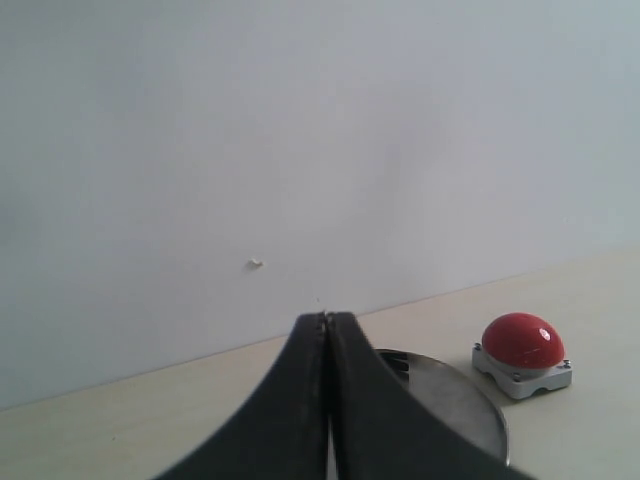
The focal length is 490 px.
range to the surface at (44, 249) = 58 centimeters
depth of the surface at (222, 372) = 66 centimeters
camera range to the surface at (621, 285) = 78 centimeters
